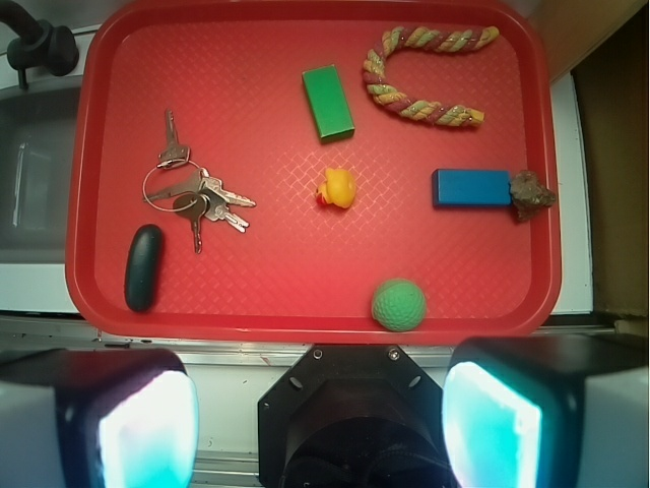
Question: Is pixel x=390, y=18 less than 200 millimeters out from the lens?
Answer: No.

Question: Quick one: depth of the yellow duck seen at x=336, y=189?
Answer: Somewhere near 267 millimeters.

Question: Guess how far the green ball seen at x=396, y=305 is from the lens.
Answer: Roughly 258 millimeters from the viewpoint.

